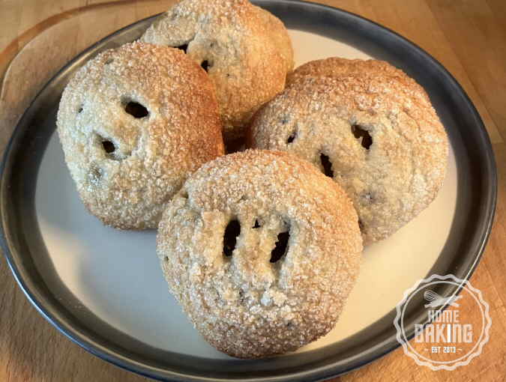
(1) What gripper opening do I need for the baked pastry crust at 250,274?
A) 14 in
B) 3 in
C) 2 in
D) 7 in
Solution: B) 3 in
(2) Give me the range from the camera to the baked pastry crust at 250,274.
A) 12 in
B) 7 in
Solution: A) 12 in
